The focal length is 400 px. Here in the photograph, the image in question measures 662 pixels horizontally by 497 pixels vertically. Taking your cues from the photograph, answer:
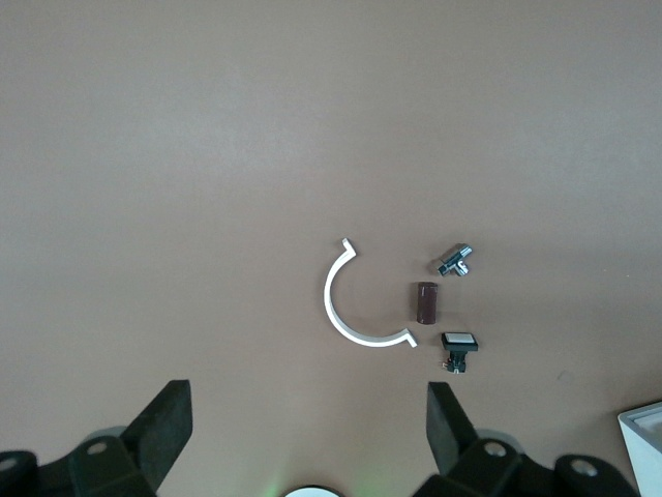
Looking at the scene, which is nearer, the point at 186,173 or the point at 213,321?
the point at 186,173

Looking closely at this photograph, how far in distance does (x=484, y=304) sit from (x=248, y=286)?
37.7cm

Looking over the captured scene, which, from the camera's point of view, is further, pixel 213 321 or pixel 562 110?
pixel 213 321

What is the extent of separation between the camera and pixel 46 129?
62.4 cm

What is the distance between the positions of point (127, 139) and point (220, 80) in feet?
0.570

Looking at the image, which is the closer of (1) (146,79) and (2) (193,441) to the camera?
(1) (146,79)

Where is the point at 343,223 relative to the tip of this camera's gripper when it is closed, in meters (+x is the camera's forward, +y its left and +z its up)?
(0.457, -0.025, 0.108)

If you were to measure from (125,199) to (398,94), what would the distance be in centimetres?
45.4

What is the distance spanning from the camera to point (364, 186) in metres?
0.610

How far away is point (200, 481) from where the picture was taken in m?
0.719

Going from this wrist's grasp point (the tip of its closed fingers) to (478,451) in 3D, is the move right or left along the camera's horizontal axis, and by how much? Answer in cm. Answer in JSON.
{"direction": "right", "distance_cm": 4.9}

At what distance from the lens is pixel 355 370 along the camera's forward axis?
662 millimetres

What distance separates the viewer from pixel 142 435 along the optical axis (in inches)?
4.51

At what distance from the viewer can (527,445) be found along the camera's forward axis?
669 mm

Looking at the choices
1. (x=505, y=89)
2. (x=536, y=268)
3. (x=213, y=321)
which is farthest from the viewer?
(x=213, y=321)

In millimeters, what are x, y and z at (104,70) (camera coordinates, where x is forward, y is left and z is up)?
(603, 348, 276)

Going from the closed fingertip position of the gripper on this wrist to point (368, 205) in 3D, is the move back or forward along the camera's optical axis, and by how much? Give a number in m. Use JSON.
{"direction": "forward", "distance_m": 0.450}

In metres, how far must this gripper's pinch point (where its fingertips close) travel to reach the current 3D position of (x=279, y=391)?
0.547

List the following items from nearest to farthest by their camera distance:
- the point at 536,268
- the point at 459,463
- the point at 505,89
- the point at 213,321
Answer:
the point at 459,463 → the point at 505,89 → the point at 536,268 → the point at 213,321

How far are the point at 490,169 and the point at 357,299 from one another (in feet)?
0.929

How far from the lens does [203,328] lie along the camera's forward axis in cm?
66.7

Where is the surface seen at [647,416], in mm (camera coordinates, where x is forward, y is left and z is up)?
(623, -489, -256)

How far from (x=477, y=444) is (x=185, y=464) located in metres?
0.754

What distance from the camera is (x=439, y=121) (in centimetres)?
58.7

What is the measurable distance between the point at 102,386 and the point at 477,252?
0.674 m

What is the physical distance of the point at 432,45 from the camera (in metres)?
0.569

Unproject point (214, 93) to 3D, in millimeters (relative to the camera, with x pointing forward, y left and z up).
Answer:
(599, 180, 239)
